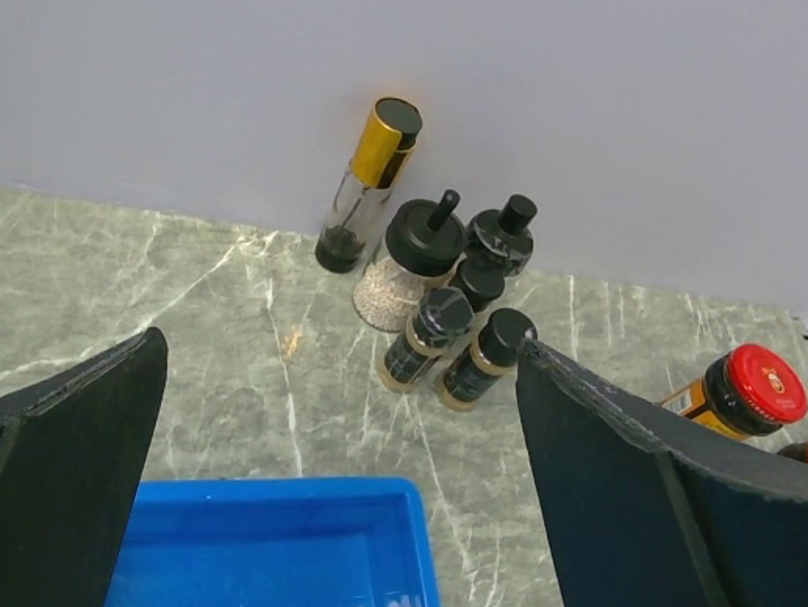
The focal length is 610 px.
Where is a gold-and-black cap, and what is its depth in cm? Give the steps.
Location: (391, 129)
Opposite edges: (369, 186), (403, 101)
Size in pixels = sqrt((403 - 369)^2 + (186 - 101)^2) = 92 px
Physical size: about 7.1 cm
Depth = focal length * physical size / size in pixels = 610 * 7.1 / 92 = 47.1 cm
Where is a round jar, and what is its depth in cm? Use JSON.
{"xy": [749, 395], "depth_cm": 45.7}
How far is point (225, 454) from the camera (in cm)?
44.0
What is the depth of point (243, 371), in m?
0.482
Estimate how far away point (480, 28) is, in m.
0.430
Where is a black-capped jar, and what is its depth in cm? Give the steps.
Location: (493, 352)
Opposite edges: (468, 345), (503, 375)
Size in pixels = sqrt((503 - 468)^2 + (375 - 345)^2) = 46 px
Physical size: about 3.4 cm
Depth = focal length * physical size / size in pixels = 610 * 3.4 / 46 = 45.1 cm
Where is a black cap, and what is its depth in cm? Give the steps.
Location: (425, 235)
Opposite edges: (416, 199), (438, 274)
Size in pixels = sqrt((438 - 416)^2 + (274 - 199)^2) = 78 px
Physical size: about 6.4 cm
Depth = focal length * physical size / size in pixels = 610 * 6.4 / 78 = 50.1 cm
